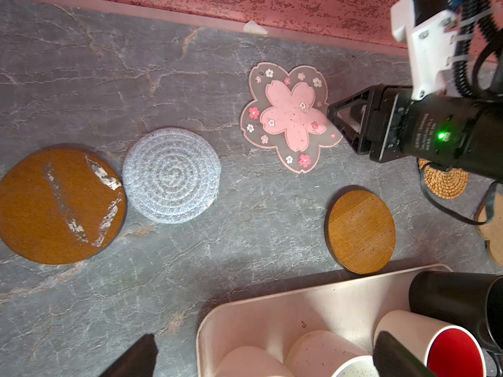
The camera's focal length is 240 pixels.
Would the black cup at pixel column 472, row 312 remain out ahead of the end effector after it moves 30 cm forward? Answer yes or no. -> No.
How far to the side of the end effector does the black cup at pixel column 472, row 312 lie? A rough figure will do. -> Right 9 in.
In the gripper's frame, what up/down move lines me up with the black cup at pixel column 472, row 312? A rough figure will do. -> Down 5 in.
